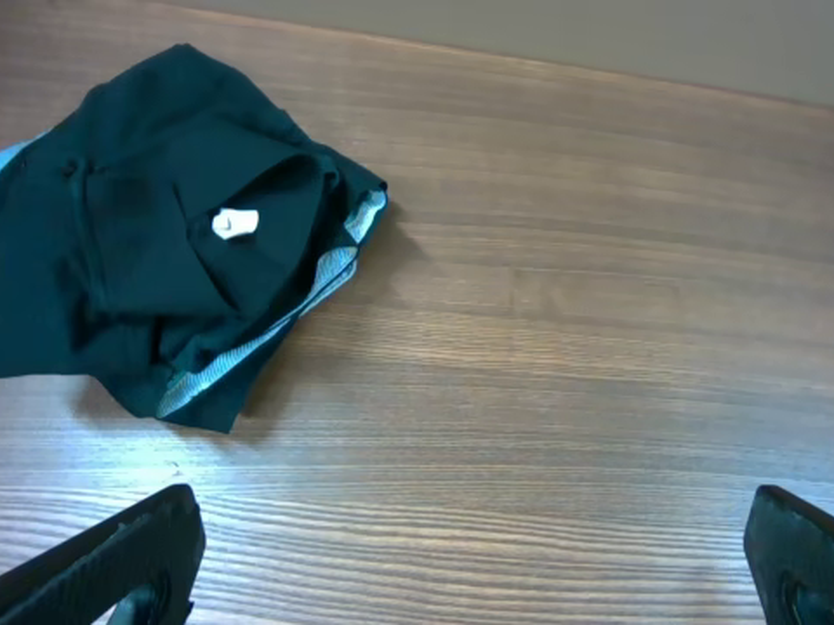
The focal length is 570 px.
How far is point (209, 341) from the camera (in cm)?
36.3
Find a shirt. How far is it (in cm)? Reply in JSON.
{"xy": [150, 245], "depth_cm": 36.2}
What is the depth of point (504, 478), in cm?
46.0
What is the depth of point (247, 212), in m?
0.39
